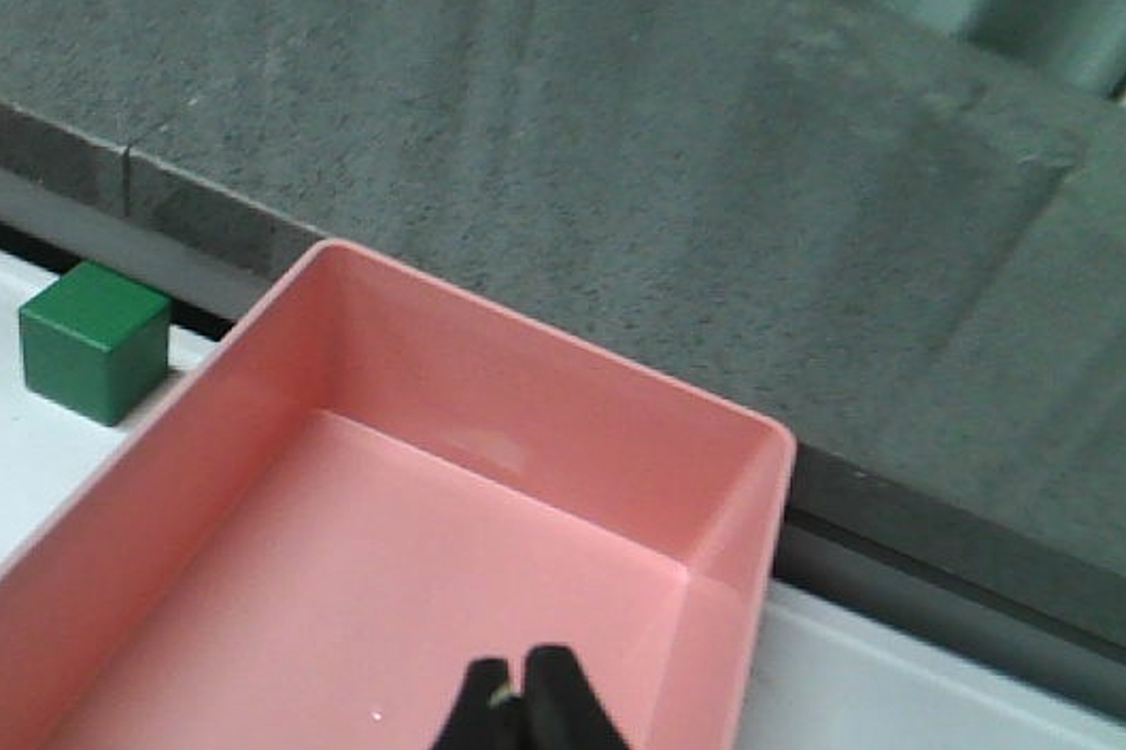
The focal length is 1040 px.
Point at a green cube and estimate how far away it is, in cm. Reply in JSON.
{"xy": [92, 332], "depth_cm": 47.5}
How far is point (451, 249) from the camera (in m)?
0.515
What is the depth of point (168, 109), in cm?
53.5
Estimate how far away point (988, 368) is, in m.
0.562
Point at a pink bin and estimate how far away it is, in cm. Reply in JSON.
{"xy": [400, 483], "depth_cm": 51.6}
